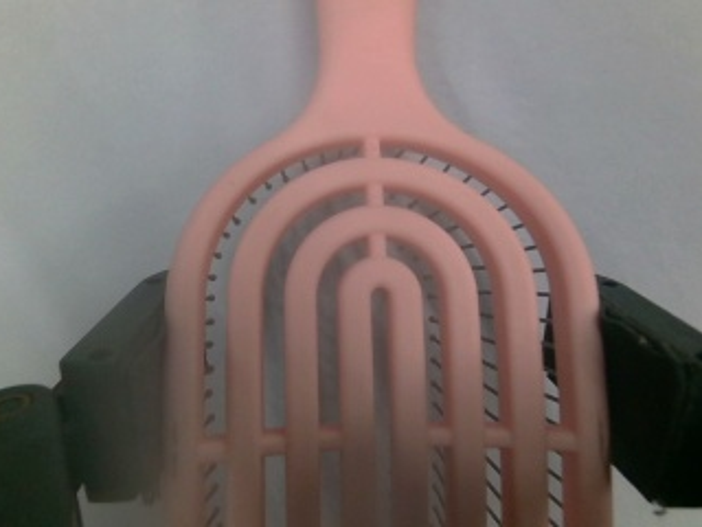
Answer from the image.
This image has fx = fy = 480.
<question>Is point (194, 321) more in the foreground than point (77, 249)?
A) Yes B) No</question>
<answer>A) Yes</answer>
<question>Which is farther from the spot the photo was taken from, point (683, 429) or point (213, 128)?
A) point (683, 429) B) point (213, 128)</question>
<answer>B) point (213, 128)</answer>
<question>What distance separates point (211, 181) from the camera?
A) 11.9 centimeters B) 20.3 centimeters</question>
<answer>A) 11.9 centimeters</answer>
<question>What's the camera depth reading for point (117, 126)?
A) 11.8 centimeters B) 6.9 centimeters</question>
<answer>A) 11.8 centimeters</answer>
